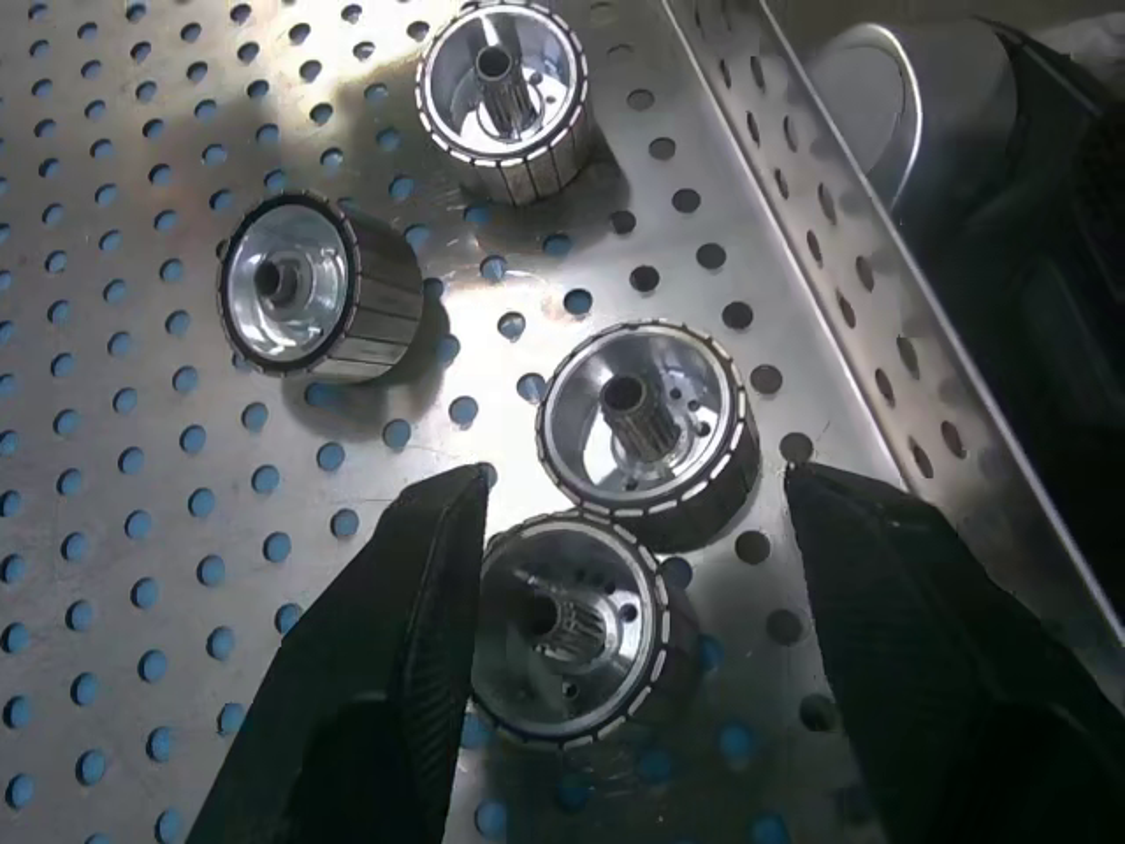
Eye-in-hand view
Turning the picture 90 degrees anticlockwise into portrait, which half would hold the faceted silver roller, the top or bottom? Bottom.
Would rotating the camera to the right push the perforated steel tray at (188, 493) further from the centre of view? Yes.
